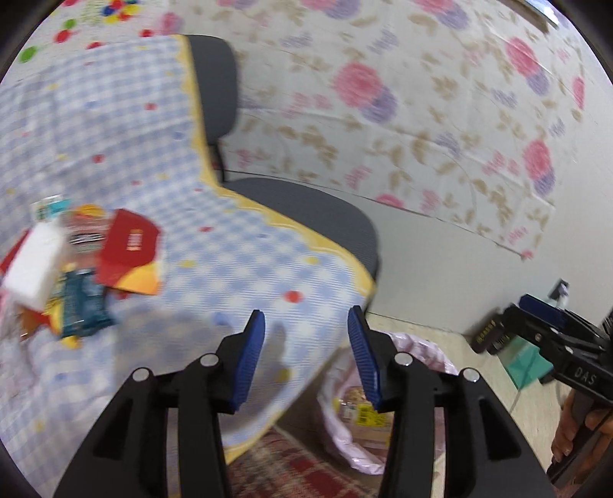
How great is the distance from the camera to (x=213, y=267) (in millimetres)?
240

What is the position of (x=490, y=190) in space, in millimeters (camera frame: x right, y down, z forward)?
(462, -170, 441)

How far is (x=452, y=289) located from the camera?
642mm

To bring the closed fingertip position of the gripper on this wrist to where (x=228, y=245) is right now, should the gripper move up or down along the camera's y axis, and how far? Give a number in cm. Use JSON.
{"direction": "up", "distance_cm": 5.0}

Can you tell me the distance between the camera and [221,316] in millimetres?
191

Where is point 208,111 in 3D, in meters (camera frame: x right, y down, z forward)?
(-0.191, -0.289, 0.370)

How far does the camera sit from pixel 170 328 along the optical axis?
6.63 inches

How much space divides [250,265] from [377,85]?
466mm

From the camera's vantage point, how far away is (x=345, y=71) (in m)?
0.396

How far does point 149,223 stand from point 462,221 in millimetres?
673

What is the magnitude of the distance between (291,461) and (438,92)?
2.247 feet

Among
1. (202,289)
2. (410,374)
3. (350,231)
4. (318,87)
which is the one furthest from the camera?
(318,87)

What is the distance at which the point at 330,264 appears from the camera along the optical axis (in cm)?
26.1

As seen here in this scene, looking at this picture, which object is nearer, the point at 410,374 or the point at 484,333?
the point at 410,374

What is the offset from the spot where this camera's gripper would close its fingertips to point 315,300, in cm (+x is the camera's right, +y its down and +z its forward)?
(1.0, 0.6, 9.4)

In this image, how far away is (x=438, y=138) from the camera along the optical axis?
0.422 meters

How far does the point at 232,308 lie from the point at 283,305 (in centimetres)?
4.6

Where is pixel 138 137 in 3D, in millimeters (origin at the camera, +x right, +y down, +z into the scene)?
(-286, -207, 287)

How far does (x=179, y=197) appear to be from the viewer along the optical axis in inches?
14.86

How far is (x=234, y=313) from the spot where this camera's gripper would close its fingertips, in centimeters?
9.1

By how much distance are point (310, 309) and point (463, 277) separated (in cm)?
61.6

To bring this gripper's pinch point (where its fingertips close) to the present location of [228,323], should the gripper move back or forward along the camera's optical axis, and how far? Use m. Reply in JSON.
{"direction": "forward", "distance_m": 0.056}

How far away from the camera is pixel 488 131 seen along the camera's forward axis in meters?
0.362

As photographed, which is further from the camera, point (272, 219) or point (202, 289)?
point (272, 219)

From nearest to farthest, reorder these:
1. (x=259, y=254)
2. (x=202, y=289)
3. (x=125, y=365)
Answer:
1. (x=125, y=365)
2. (x=202, y=289)
3. (x=259, y=254)

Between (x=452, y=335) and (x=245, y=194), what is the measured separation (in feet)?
2.818

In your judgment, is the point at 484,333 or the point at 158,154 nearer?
the point at 158,154
